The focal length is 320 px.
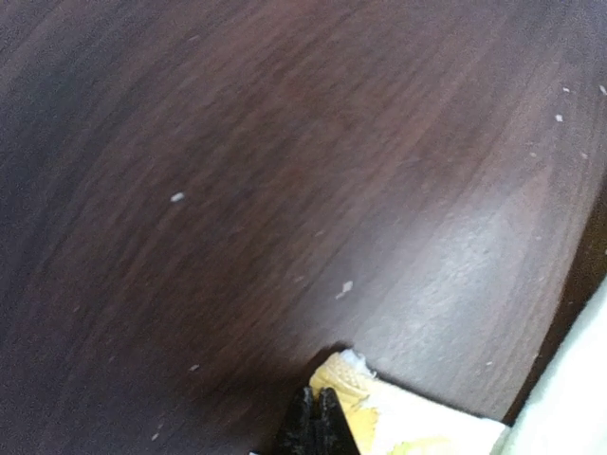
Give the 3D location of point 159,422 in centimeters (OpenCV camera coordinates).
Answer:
(-5.2, 6.4, 8.9)

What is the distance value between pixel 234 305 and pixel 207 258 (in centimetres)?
1.6

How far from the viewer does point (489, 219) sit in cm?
10.6

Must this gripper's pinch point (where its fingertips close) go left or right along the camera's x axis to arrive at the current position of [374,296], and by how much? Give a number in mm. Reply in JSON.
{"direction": "right", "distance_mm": 19}

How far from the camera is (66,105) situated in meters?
0.081

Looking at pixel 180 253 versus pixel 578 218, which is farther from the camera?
pixel 578 218

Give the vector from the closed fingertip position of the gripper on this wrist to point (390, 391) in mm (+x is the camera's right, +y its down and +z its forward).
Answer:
(26, 1, 7)

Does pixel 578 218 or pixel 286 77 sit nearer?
pixel 286 77

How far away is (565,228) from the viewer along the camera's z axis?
114 millimetres

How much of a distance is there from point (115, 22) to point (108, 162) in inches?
2.17

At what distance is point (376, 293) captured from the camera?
9.9 centimetres

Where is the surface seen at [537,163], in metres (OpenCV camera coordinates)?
(0.096, -0.031, 0.110)

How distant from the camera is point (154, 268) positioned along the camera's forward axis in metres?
0.088

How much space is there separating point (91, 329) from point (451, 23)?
178 millimetres

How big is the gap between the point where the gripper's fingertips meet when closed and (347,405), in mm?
12

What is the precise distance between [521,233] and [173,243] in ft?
0.416

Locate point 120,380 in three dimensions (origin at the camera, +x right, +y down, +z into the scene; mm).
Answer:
(-64, 48, 87)

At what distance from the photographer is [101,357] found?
85 millimetres

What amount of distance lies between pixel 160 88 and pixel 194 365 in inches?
3.50

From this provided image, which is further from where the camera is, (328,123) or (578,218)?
(578,218)

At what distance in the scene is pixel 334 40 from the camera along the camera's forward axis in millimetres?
96

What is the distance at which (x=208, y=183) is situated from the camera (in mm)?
91

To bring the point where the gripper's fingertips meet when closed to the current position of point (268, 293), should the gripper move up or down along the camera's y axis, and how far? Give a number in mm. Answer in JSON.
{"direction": "up", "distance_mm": 36}

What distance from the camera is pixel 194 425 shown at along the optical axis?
9.1 cm

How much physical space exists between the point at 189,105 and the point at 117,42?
0.041 meters
